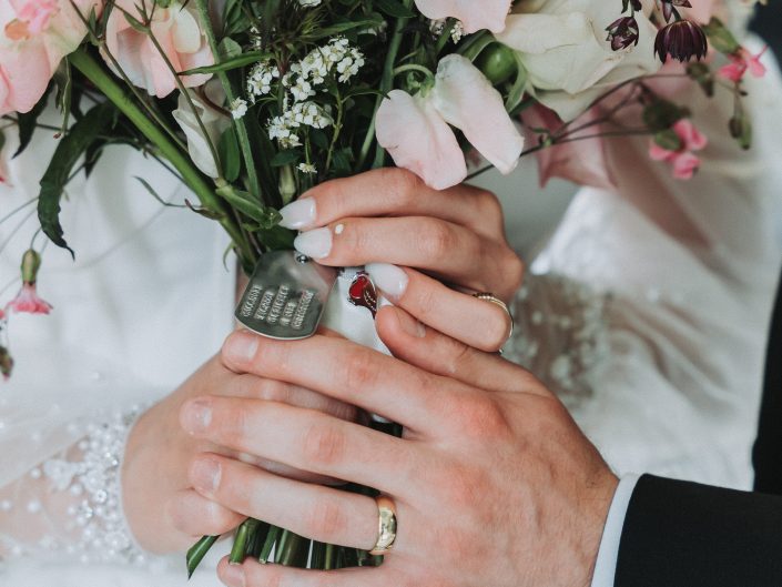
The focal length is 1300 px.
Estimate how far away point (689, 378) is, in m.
0.771
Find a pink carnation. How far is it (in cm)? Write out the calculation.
Pixel: (684, 152)
Opposite edges: (673, 175), (693, 124)
Span in the image = sqrt((693 - 673)^2 + (175 - 124)^2) = 55 px
True span ≈ 2.6 cm
Distance = focal length * true span / span in the image = 1300 * 2.6 / 55 = 61.5 cm
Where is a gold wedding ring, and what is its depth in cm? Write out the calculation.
Pixel: (385, 525)
Opposite edges: (383, 554), (386, 497)
Span in the image = sqrt((386 - 383)^2 + (554 - 497)^2) = 57 px
True span ≈ 2.2 cm
Distance = focal length * true span / span in the image = 1300 * 2.2 / 57 = 50.2 cm
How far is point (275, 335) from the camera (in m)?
0.493
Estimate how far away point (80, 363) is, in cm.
61.4
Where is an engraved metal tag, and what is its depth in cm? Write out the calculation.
Pixel: (285, 296)
Opposite edges: (246, 326), (323, 266)
Span in the image = sqrt((323 - 246)^2 + (326 - 266)^2) = 98 px
True span ≈ 3.8 cm
Distance = focal length * true span / span in the image = 1300 * 3.8 / 98 = 50.4 cm
